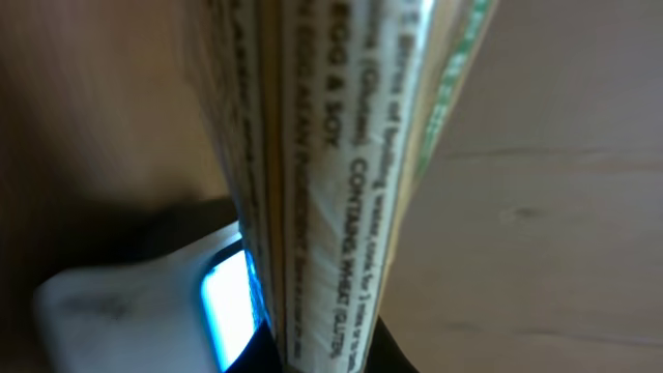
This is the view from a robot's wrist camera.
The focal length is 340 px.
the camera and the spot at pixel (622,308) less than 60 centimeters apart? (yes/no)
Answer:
Yes.
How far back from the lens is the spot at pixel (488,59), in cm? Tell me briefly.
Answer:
The spot at pixel (488,59) lies at roughly 23.0 centimeters from the camera.
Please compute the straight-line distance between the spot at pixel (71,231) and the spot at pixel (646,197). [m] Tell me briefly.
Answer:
The distance from the spot at pixel (71,231) to the spot at pixel (646,197) is 0.340 meters.
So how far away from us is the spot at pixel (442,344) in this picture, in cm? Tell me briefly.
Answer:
The distance between the lens and the spot at pixel (442,344) is 29.0 centimeters.
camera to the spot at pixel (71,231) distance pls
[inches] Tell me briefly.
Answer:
The camera is separated from the spot at pixel (71,231) by 6.2 inches.
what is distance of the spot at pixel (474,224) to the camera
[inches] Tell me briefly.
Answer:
Measured from the camera, the spot at pixel (474,224) is 10.2 inches away.
